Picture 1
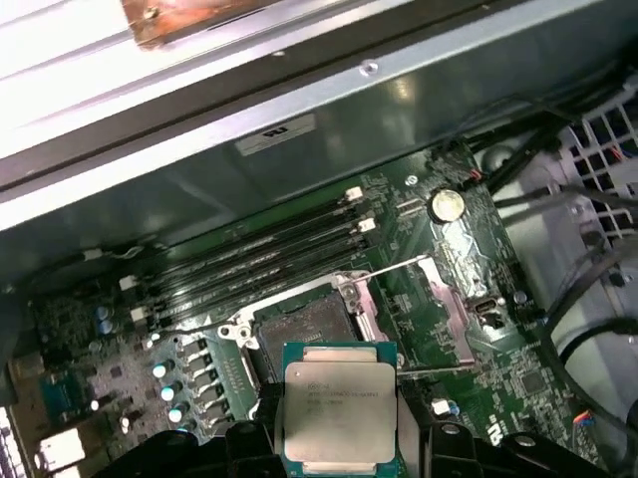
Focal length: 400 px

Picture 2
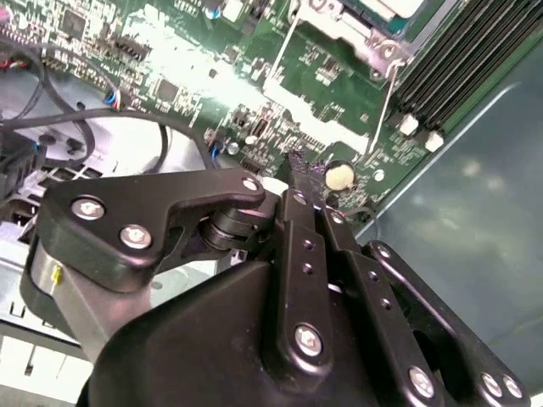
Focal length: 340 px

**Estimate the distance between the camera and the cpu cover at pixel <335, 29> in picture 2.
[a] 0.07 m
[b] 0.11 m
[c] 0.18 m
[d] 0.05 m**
c

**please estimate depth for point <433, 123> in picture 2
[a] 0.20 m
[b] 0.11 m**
a

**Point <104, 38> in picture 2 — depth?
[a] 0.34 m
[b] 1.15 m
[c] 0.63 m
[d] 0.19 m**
d

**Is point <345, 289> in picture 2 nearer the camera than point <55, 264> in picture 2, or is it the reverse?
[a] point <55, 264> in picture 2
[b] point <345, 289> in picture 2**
a

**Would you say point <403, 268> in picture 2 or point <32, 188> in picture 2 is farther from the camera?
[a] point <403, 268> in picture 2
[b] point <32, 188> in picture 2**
b

